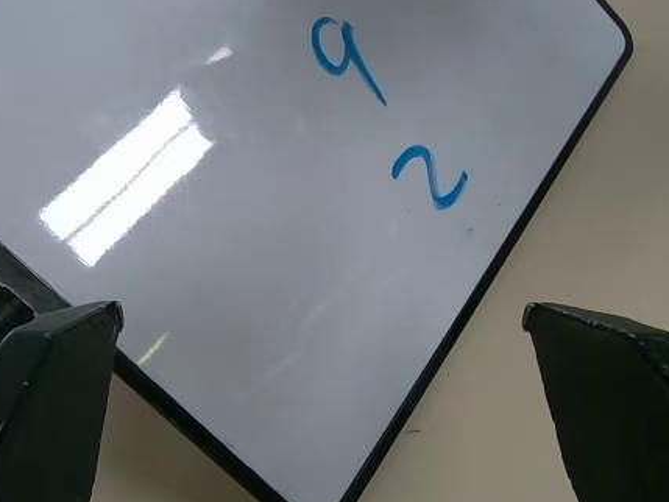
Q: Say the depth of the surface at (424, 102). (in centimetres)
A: Approximately 24.5 cm.
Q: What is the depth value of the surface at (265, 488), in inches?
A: Approximately 7.0 in.
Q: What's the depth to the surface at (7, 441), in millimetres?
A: Approximately 59 mm.
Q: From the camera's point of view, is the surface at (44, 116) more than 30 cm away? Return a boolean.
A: False
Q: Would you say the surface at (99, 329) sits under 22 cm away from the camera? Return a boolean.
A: True
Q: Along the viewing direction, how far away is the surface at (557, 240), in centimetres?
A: Approximately 25.8 cm.
